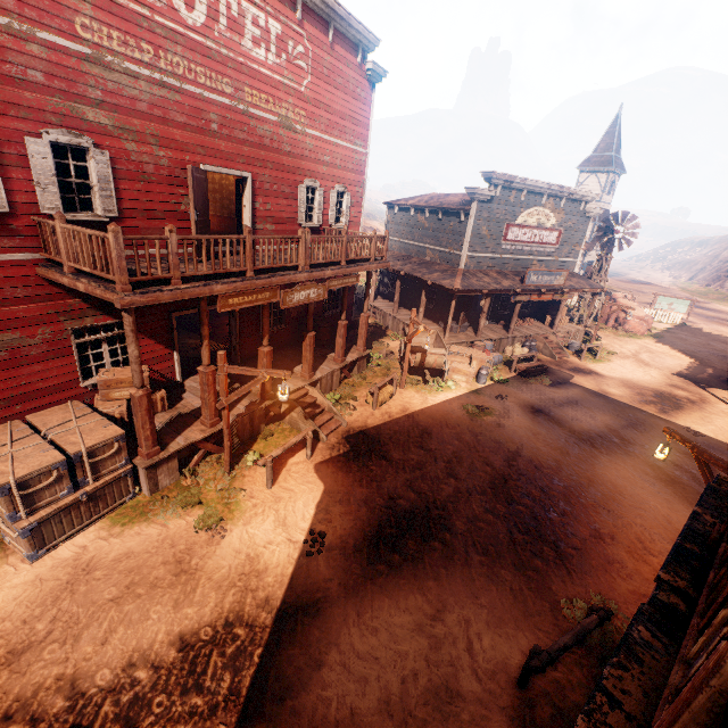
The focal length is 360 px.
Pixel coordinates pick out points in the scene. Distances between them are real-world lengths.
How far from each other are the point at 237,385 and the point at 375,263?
6547 mm

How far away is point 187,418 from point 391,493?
5.83m

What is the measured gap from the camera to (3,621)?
5.85 meters

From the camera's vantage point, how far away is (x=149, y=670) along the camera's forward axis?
545cm

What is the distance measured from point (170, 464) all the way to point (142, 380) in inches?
91.4

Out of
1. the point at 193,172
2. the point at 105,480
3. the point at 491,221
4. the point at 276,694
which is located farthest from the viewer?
the point at 491,221

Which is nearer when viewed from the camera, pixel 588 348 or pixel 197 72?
pixel 197 72

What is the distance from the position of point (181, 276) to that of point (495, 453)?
1010 cm

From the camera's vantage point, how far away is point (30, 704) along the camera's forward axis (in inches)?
196

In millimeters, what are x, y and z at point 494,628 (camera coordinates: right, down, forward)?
(2345, 4762, 6555)

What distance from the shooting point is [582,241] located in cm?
2320

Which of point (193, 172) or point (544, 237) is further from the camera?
point (544, 237)

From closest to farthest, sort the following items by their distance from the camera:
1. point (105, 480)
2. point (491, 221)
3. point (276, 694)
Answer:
point (276, 694), point (105, 480), point (491, 221)

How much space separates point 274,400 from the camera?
441 inches

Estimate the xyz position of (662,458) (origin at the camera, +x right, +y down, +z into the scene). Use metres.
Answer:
(6.42, 2.04, 7.83)

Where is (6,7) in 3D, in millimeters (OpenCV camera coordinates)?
(-6285, -6265, 6395)

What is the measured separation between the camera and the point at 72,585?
6.47 m

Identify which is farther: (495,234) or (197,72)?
(495,234)

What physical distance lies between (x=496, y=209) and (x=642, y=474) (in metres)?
13.8

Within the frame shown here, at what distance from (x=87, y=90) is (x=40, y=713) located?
35.8 ft

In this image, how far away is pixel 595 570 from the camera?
26.0 feet

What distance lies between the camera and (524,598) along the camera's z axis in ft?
23.4

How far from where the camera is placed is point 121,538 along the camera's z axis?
24.3ft
